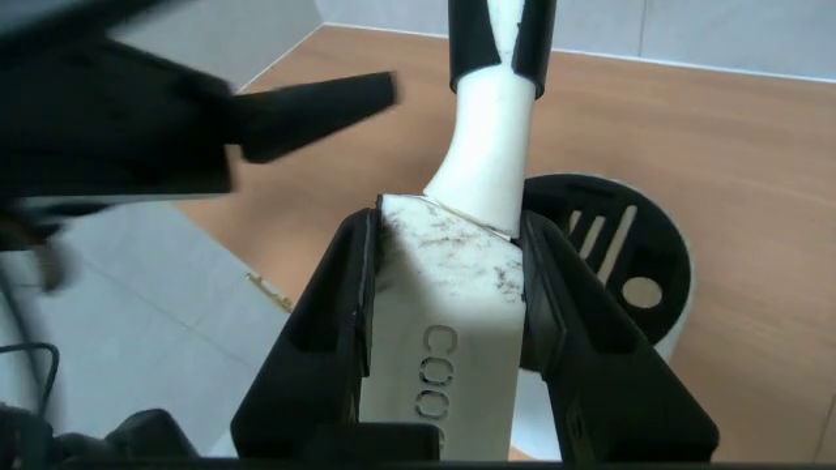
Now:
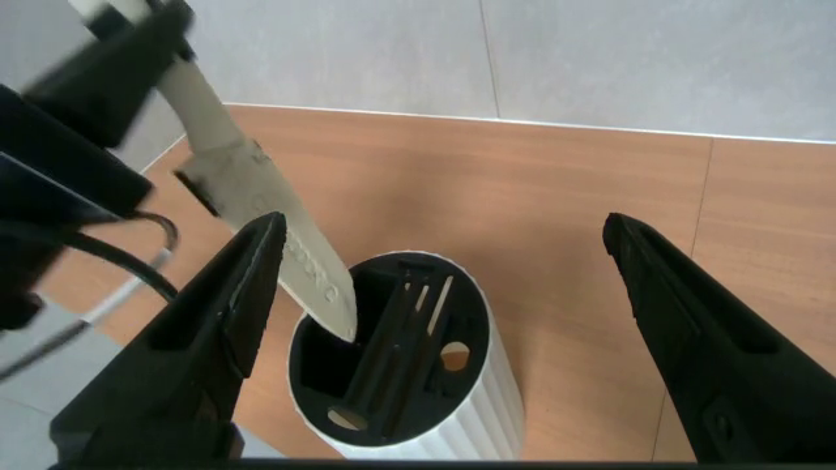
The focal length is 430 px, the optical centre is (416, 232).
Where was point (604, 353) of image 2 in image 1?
[753, 324]
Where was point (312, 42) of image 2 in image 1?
out of view
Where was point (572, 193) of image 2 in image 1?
[724, 147]
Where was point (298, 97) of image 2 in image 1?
[409, 19]
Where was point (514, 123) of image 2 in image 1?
[656, 63]
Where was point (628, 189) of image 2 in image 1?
[800, 148]
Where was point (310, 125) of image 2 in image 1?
[418, 51]
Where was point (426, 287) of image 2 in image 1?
[600, 218]
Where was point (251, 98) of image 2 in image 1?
[358, 19]
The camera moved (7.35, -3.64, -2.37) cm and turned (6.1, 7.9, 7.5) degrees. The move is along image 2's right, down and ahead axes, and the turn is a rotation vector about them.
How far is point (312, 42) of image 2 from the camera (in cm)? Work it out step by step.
In image 1: out of view, so can't triangulate
Depth by eye ≈ 82.2 cm
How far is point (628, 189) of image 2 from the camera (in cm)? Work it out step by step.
In image 1: (800, 148)
Lens distortion: small
Corrected for the turn = (800, 148) rotated by (-6.1, -7.9, -7.5) degrees = (690, 161)
Parallax in x = 690 − 628 = 62 px
Pixels from centre = 690 − 416 = 274 px
Depth = (focal length × move right − pixels from centre × move ahead) / parallax = (430 × 7.35 − 274 × (-2.37)) / 62 = (3160.5 − (-649.38)) / 62 = 3809.88 / 62 = 61.4 cm
